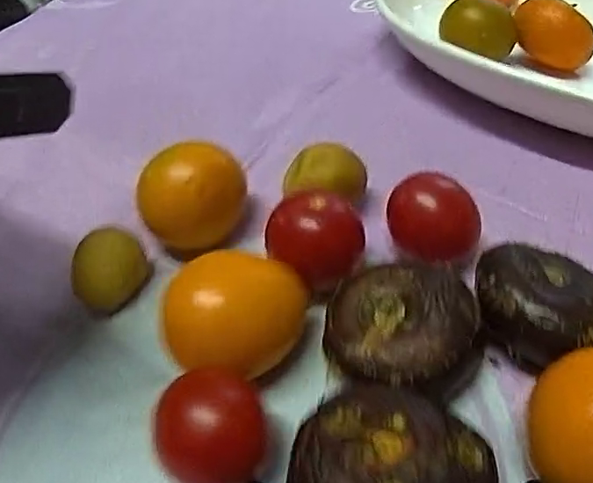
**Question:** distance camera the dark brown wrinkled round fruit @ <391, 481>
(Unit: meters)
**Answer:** Seen from the camera, the dark brown wrinkled round fruit @ <391, 481> lies at a depth of 0.096 m.

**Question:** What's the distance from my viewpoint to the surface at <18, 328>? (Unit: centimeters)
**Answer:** The z-distance from the camera to the surface at <18, 328> is 17.5 cm.

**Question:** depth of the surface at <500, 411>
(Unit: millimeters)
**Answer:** In this image, the depth of the surface at <500, 411> is roughly 127 mm.

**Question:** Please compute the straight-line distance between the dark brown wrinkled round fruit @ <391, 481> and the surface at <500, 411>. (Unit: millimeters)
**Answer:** The segment joining the dark brown wrinkled round fruit @ <391, 481> and the surface at <500, 411> has a length of 46 mm.

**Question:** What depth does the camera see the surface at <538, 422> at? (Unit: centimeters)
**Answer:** Measured from the camera, the surface at <538, 422> is 10.1 cm away.

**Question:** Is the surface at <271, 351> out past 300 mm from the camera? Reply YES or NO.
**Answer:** NO

